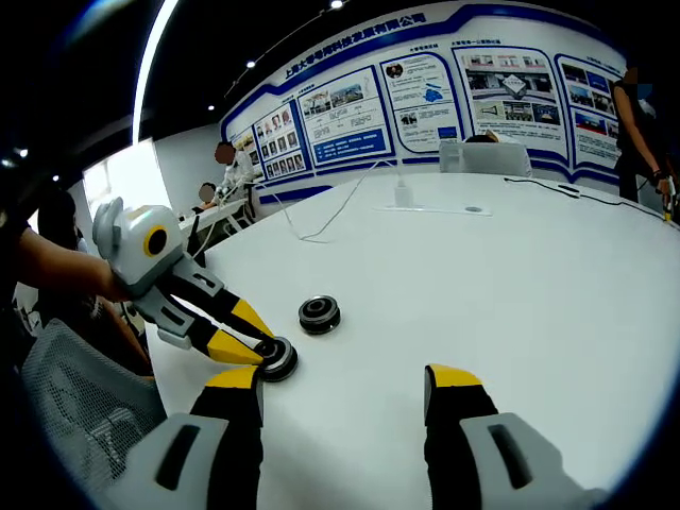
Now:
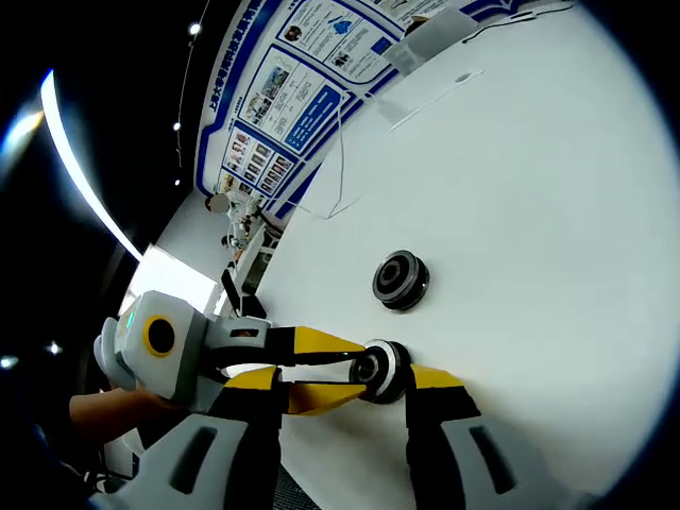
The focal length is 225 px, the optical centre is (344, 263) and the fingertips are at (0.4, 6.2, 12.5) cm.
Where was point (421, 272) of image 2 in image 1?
[334, 318]
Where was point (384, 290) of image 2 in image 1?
[305, 313]
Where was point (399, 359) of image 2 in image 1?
[290, 358]
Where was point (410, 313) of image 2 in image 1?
[312, 337]
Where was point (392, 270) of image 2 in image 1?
[318, 305]
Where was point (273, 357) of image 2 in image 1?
[212, 307]
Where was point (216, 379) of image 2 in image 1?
[165, 296]
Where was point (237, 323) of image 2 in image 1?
[202, 271]
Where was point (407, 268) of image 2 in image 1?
[328, 310]
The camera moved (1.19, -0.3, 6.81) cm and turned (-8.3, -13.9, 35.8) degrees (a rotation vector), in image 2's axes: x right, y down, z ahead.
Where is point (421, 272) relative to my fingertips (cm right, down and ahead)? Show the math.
Match in image 1: (334, 318)
Lens distortion: too large to triangulate
Depth ~ 14.8 cm
Right of the camera ~ 5.3 cm
Down from the camera ~ 0.6 cm
Offset = (right, down, depth) - fingertips = (5.3, 0.6, 14.8) - (0.4, 6.2, 12.5) = (4.9, -5.6, 2.3) cm
If I closed now, would that point be between the fingertips? no
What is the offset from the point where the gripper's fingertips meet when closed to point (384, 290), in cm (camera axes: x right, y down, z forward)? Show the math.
Match in image 1: (305, 313)
Lens distortion: too large to triangulate
Depth ~ 16.0 cm
Right of the camera = (x - centre x) * depth / focal length = (384 - 344) * 16.0 / 225 = 2.8 cm
Down from the camera = (y - centre y) * depth / focal length = (290 - 263) * 16.0 / 225 = 1.9 cm
Offset = (right, down, depth) - fingertips = (2.8, 1.9, 16.0) - (0.4, 6.2, 12.5) = (2.4, -4.3, 3.5) cm
If I closed now, would that point be between the fingertips? no
